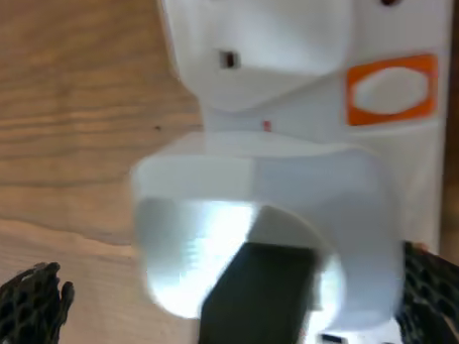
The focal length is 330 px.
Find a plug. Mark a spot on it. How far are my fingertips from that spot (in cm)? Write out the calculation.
Where the fingertips would meet: at (208, 281), depth: about 9.5 cm
Plug: at (259, 32), depth: about 8.3 cm
Ahead = object depth - fingertip depth = 8.3 - 9.5 = -1.2 cm
Right of the fingertips: about 1.3 cm
Down from the fingertips: about -6.8 cm
Total distance = sqrt(ahead^2 + right^2 + down^2) = sqrt((-1.2)^2 + 1.3^2 + (-6.8)^2) = 7.0 cm
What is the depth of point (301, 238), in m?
0.066
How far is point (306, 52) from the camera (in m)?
0.081
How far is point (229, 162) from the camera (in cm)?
7.5
